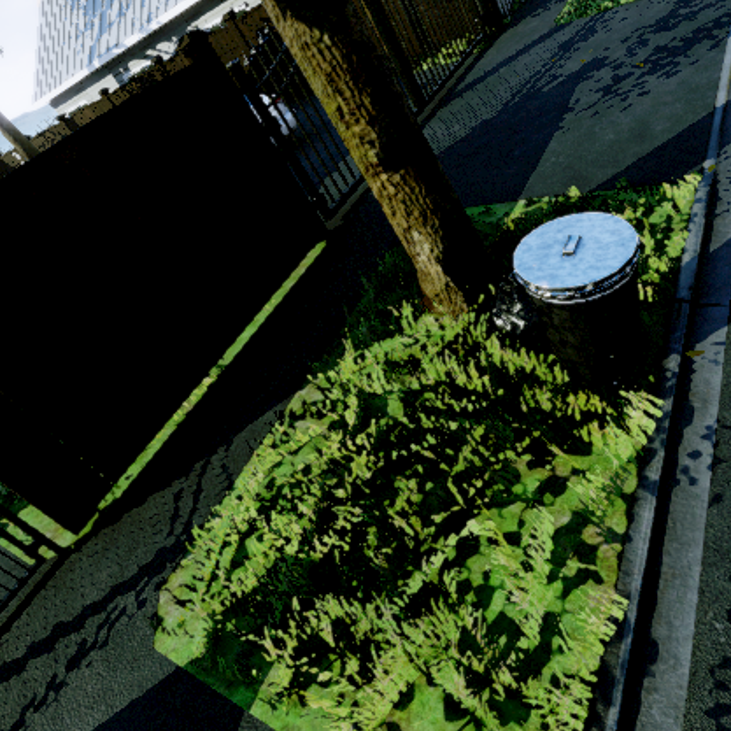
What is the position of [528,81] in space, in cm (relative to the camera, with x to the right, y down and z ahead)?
(234, -408, 744)

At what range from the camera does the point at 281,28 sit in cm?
327

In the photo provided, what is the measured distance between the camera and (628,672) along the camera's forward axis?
2481 mm

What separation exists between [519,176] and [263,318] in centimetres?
316

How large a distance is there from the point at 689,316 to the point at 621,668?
214cm

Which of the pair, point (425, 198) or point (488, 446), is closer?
point (488, 446)

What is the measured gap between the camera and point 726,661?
7.70 feet

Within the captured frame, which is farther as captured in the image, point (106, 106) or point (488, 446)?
point (106, 106)

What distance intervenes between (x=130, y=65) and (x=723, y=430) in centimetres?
2118

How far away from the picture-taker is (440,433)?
3.81 m

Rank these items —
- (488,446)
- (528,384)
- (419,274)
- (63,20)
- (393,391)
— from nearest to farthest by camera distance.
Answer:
(488,446) < (528,384) < (393,391) < (419,274) < (63,20)

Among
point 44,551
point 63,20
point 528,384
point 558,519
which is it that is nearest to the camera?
point 558,519

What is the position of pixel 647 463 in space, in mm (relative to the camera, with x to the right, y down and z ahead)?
(1488, 495, 2980)

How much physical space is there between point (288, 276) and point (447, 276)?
2.68 meters

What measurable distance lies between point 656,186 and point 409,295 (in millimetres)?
2279

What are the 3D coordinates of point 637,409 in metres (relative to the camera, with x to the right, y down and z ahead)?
(1.55, 0.23, 3.19)

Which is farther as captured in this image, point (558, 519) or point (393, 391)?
point (393, 391)

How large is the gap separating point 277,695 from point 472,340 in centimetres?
249

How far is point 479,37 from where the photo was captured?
9.65 meters

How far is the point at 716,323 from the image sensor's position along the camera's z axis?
340 centimetres

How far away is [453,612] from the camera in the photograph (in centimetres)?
301

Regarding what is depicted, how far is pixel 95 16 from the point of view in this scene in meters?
18.3

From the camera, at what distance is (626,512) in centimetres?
293
